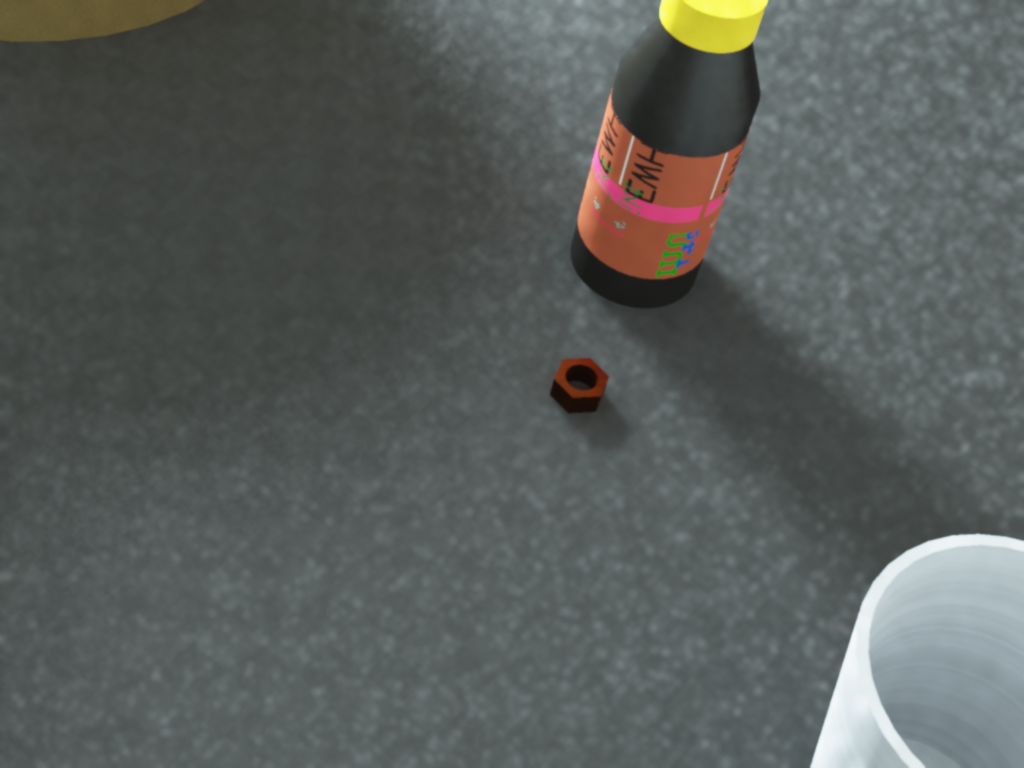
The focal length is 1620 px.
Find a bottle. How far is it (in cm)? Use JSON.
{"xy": [668, 151], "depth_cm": 50.1}
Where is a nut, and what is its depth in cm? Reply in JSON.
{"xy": [583, 375], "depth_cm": 52.8}
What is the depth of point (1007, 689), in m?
0.435
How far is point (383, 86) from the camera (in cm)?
60.7
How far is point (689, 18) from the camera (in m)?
0.474
